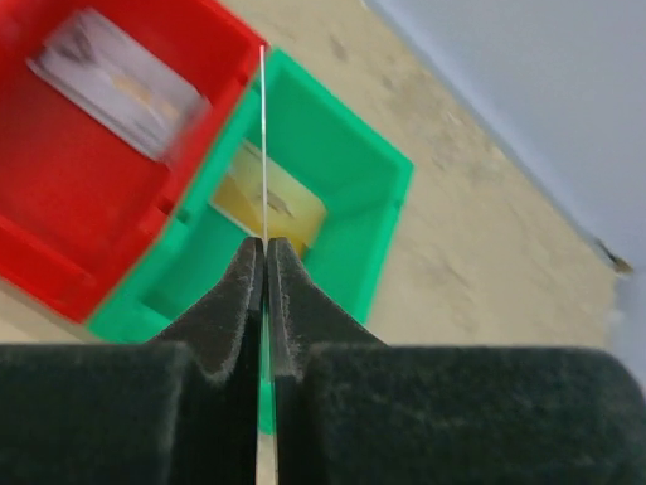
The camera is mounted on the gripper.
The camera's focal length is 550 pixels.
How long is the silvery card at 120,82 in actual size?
about 9.3 centimetres
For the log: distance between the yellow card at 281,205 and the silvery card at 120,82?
about 13.2 centimetres
